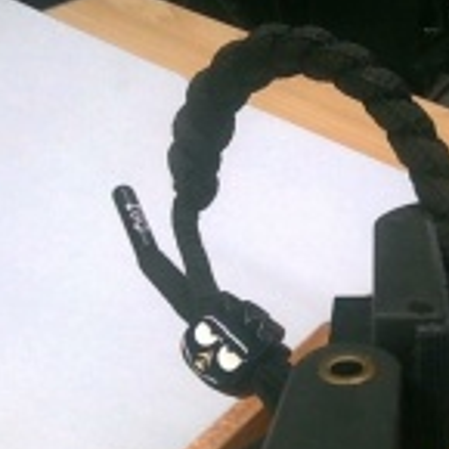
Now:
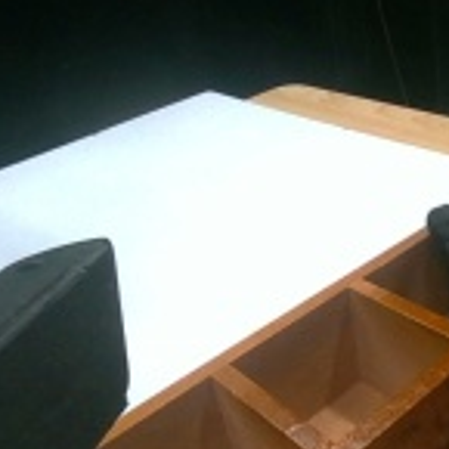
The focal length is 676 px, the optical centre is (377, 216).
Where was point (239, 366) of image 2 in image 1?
out of view
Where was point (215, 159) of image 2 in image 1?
out of view
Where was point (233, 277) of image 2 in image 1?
out of view
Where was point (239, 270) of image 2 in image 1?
[9, 339]
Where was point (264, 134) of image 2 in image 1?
[73, 75]
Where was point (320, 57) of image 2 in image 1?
out of view
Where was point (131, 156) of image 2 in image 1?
out of view
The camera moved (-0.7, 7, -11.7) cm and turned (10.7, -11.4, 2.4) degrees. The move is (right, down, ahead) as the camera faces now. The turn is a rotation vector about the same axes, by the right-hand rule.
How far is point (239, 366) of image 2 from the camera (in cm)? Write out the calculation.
Match in image 1: out of view, so can't triangulate
Depth ≈ 23.4 cm
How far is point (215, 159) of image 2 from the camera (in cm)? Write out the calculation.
Match in image 1: out of view, so can't triangulate
Depth ≈ 53.2 cm
